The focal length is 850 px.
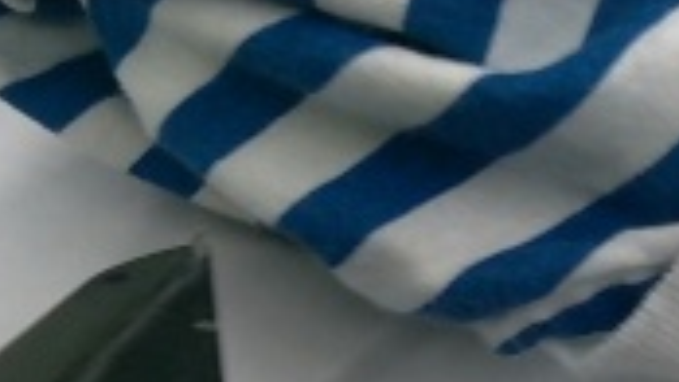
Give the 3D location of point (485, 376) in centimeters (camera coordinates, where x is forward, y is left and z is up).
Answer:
(12.3, -2.2, -2.7)

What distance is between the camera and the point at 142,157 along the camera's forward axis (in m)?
0.129

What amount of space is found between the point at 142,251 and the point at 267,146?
0.153 ft

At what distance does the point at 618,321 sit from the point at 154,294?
0.044 m

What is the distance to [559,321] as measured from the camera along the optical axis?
0.086 meters

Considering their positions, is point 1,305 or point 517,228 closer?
point 517,228

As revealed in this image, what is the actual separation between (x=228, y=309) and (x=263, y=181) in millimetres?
38

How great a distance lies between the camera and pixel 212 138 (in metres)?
0.101

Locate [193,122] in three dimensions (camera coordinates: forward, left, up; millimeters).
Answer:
(102, 16, 7)

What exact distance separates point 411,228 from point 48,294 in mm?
66

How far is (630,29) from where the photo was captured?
76mm

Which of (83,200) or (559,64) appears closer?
(559,64)

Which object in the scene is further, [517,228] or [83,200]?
[83,200]

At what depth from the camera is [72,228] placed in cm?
13.9

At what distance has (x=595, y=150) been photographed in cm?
7.8

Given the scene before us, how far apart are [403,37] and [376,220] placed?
19 mm

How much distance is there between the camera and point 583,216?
82 millimetres

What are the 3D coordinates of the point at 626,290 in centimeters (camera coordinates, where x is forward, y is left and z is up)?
(8.0, -2.8, -1.0)

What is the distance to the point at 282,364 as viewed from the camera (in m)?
0.124

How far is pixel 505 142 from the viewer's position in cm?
8.2
